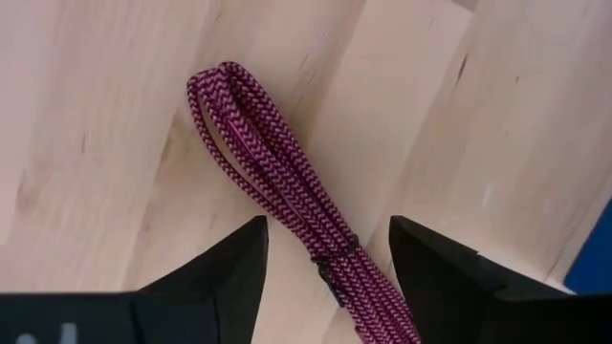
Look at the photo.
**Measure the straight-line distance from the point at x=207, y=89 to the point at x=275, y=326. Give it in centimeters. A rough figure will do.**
9 cm

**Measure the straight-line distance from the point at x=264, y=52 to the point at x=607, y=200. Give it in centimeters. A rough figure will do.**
16 cm

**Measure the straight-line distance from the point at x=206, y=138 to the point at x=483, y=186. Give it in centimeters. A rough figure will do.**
11 cm

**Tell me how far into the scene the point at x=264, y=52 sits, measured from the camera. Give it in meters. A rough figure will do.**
Somewhere near 0.10 m.

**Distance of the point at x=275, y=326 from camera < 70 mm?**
nope

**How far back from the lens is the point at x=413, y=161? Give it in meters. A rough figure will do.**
Estimated at 0.12 m.

